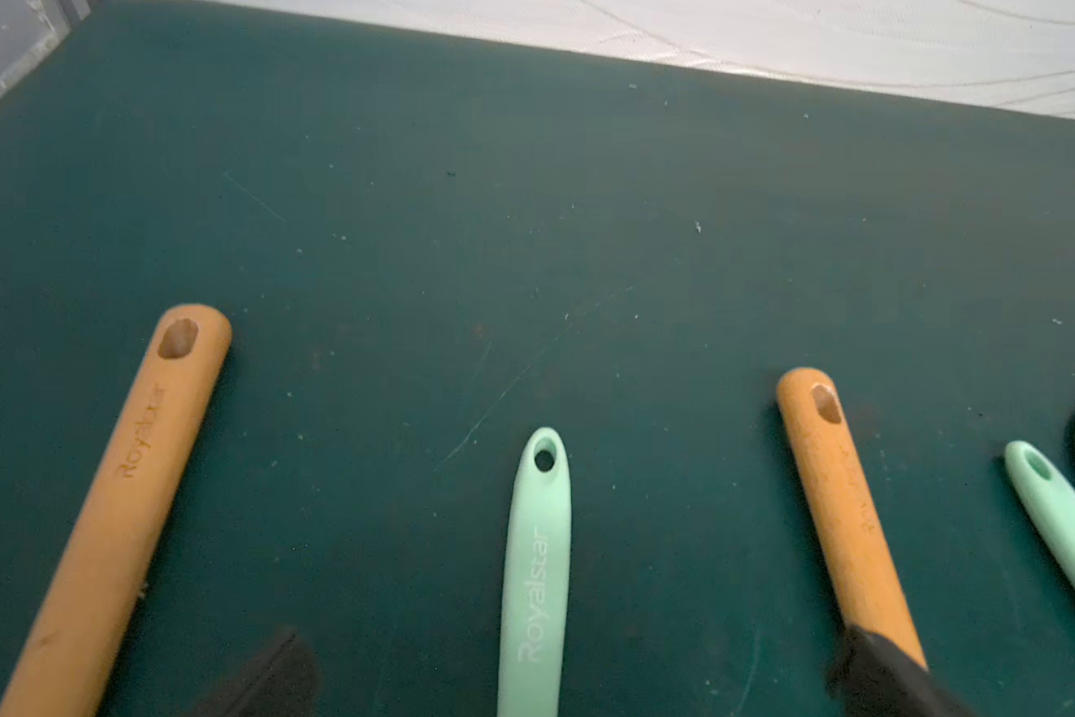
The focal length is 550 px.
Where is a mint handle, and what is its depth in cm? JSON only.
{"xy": [535, 600], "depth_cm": 15.4}
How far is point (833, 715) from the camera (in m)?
0.151
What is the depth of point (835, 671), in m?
0.148
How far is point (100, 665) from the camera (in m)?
0.132
